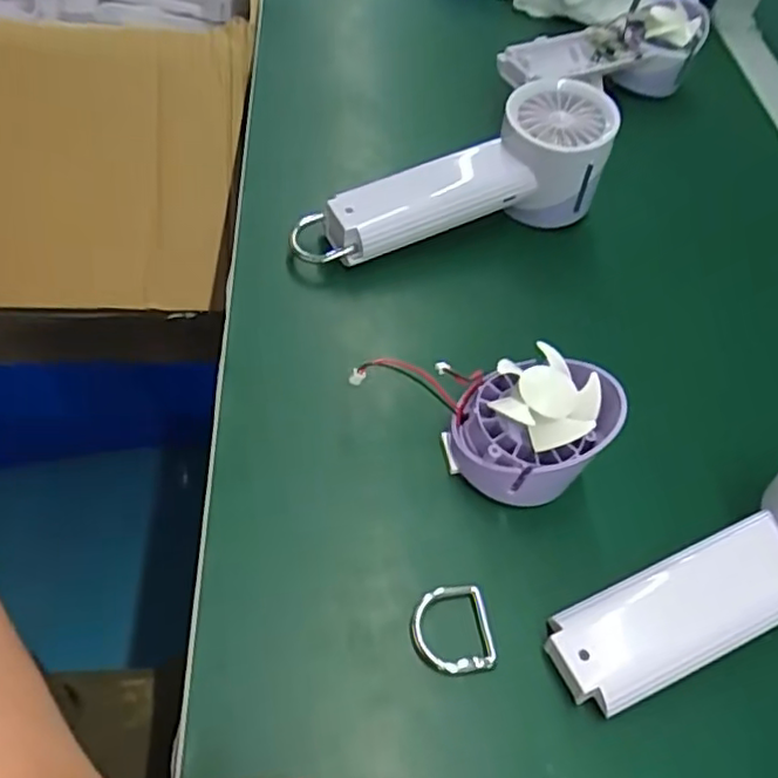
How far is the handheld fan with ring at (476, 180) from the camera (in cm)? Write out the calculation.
Edges: (311, 264), (603, 93)
Actual size: about 18.9 cm
Size in pixels = sqrt((603 - 311)^2 + (264 - 93)^2) = 338 px
Focal length: about 700 px
Distance = focal length * actual size / size in pixels = 700 * 18.9 / 338 = 39.1 cm
